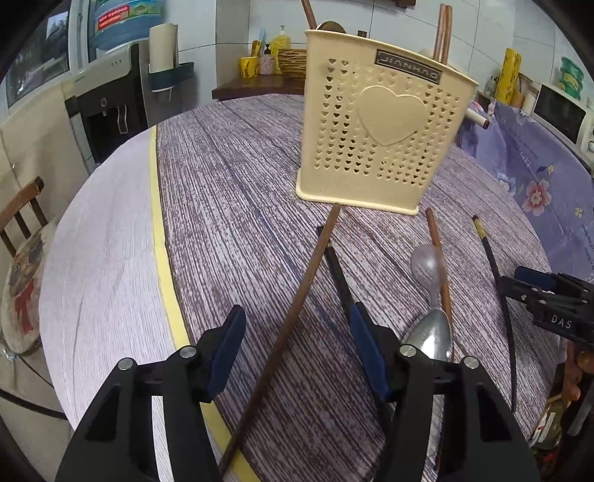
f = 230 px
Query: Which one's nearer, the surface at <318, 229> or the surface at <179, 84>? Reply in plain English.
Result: Comparing how far the surface at <318, 229> and the surface at <179, 84> are from the camera, the nearer is the surface at <318, 229>.
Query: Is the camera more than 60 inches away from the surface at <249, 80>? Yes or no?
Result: No.
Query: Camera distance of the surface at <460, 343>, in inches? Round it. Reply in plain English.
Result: The estimated depth of the surface at <460, 343> from the camera is 5 inches.
